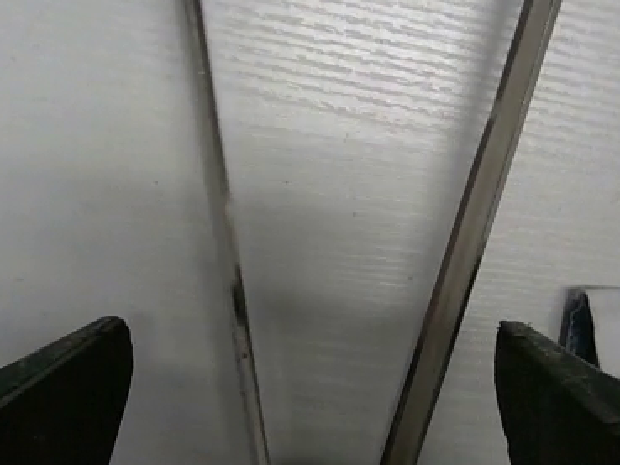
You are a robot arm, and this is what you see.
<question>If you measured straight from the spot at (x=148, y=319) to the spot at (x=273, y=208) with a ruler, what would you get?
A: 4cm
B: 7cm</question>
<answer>A</answer>
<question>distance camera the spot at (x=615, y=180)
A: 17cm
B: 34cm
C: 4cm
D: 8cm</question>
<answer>A</answer>
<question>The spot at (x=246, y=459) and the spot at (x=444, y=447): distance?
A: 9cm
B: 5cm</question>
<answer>B</answer>
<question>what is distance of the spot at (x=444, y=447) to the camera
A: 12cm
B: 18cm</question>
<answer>B</answer>
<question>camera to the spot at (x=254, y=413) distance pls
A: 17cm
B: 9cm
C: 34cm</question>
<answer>A</answer>
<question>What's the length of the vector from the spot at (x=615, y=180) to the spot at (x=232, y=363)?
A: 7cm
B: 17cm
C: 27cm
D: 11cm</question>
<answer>D</answer>
